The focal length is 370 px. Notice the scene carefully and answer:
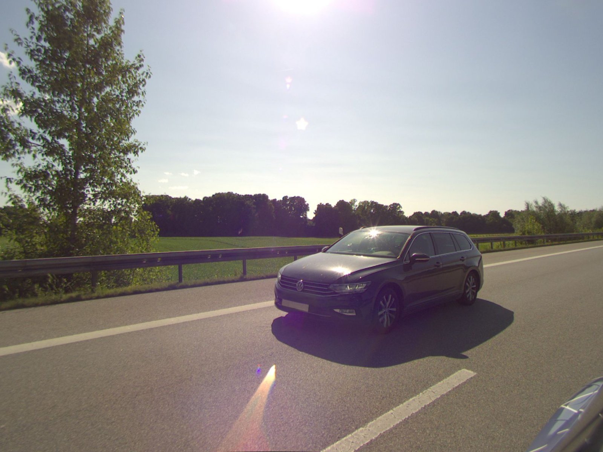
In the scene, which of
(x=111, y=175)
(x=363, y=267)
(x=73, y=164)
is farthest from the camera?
(x=111, y=175)

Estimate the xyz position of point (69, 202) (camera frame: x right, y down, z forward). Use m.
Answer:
(-6.85, -0.67, 10.55)

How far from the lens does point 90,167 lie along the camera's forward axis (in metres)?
9.55

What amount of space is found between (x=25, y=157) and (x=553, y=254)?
22.1m

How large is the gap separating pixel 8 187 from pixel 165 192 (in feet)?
14.1

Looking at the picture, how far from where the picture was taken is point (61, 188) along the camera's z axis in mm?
9973

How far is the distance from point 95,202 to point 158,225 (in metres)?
1.83

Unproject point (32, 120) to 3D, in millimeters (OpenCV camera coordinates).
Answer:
(-6939, -2620, 9118)

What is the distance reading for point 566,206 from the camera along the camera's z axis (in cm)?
5076

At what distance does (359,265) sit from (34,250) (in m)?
9.34

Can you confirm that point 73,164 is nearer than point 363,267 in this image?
No

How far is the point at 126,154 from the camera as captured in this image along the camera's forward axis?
40.2 feet

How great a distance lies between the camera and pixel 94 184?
11405 mm

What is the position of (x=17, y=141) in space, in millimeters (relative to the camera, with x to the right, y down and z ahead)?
(-7278, -2088, 9061)

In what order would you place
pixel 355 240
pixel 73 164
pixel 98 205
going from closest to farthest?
pixel 355 240
pixel 73 164
pixel 98 205

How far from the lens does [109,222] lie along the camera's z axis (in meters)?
10.7

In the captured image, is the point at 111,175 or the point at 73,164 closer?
the point at 73,164

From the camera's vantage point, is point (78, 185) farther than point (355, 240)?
Yes

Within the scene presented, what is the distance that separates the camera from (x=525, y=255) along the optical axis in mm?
18032

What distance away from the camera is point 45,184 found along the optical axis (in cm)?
986

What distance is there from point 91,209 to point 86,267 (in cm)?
359

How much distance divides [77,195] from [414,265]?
948cm

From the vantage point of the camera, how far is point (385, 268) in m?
5.38
